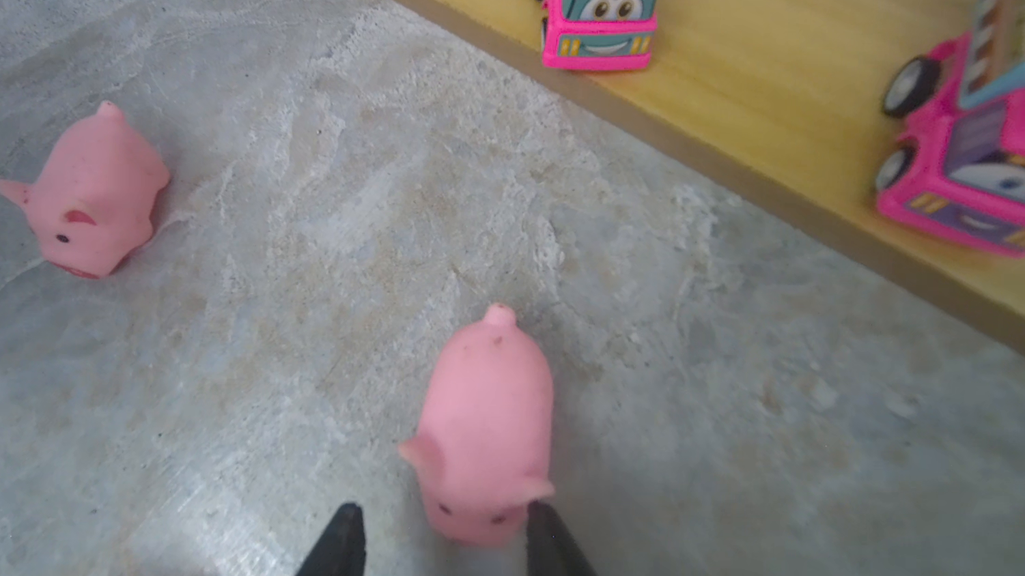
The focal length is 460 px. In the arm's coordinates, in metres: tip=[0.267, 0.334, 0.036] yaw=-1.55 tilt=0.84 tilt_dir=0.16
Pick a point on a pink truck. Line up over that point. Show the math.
Pink truck: pixel (973, 190)
Going straight down, the gripper lands at: (441, 527)
Gap right in the image ~ 0.111 m
Gap up in the image ~ 0.060 m
Image right, in the arm's axes = (cos(yaw), sin(yaw)) = (cos(-1.55), sin(-1.55)) = (0.021, -1.000)
Image up, in the arm's axes = (-sin(yaw), cos(yaw)) = (1.000, 0.021)
Move = gap right * image right + gap up * image up = 0.111 * (0.021, -1.000) + 0.060 * (1.000, 0.021) = (0.062, -0.110) m
Target = tip + move = (0.267, 0.334) + (0.062, -0.110) = (0.329, 0.224) m
Distance to move = sqrt(0.062**2 + (-0.110)**2) = 0.126 m
Lined up before the move (within 0.02 m)? 0.126 >= 0.02, so no
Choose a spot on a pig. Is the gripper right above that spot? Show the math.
Pig: pixel (476, 451)
Going straight down, the gripper lands at: (441, 527)
Gap right in the image ~ 0.008 m
Gap up in the image ~ 0.014 m
Image right, in the arm's axes = (cos(yaw), sin(yaw)) = (cos(-1.55), sin(-1.55)) = (0.021, -1.000)
Image up, in the arm's axes = (-sin(yaw), cos(yaw)) = (1.000, 0.021)
Move = gap right * image right + gap up * image up = 0.008 * (0.021, -1.000) + 0.014 * (1.000, 0.021) = (0.014, -0.008) m
Target = tip + move = (0.267, 0.334) + (0.014, -0.008) = (0.281, 0.326) m
Distance to move = sqrt(0.014**2 + (-0.008)**2) = 0.016 m
Lined up (within 0.02 m)? 0.016 < 0.02, so yes
